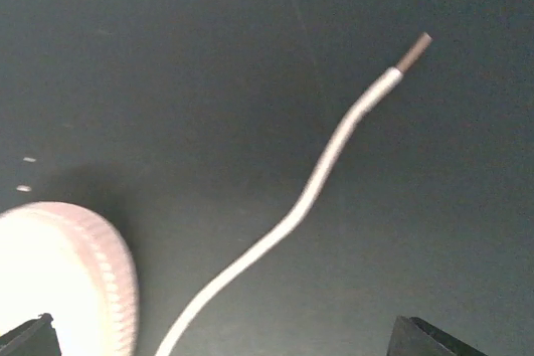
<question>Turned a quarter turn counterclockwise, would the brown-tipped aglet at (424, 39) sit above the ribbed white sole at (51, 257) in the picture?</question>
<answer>yes</answer>
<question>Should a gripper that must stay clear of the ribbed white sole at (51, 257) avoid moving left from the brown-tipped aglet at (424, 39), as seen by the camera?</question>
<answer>yes</answer>
